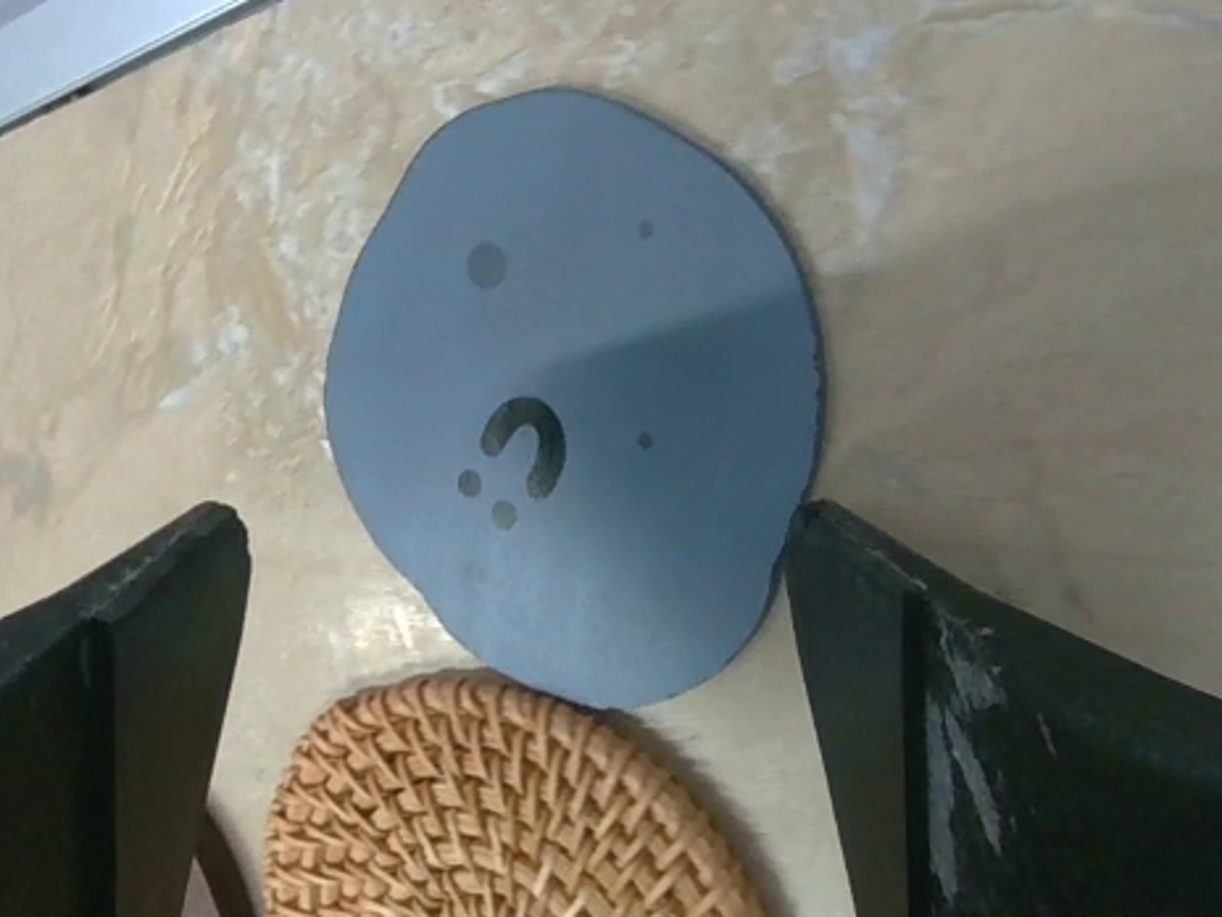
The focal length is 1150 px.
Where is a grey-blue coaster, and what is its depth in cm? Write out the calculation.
Pixel: (575, 386)
Opposite edges: (482, 660), (666, 130)
Apparent size = √((666 − 482)² + (660 − 130)²) = 561 px
True size ≈ 8.4 cm
Depth = focal length × true size ÷ apparent size = 1150 × 8.4 ÷ 561 = 17.2 cm
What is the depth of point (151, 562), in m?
0.118
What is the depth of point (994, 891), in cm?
8.6
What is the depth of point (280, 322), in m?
0.198
